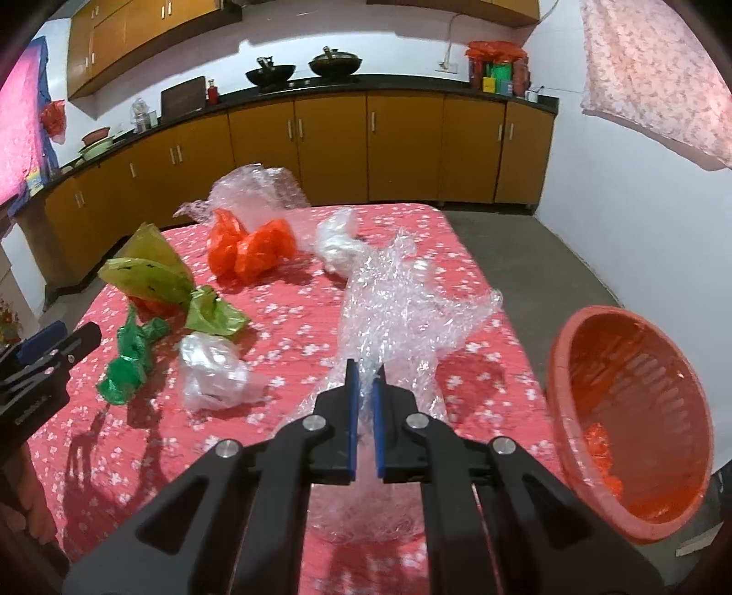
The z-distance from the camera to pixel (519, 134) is 127.3 cm.
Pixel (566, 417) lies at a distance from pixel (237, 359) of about 24.5 cm.
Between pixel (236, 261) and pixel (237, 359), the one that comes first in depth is pixel (237, 359).
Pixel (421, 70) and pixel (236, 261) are 203.4 cm apart.
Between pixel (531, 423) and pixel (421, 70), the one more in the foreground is pixel (531, 423).
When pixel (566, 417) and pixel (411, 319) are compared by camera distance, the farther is pixel (566, 417).
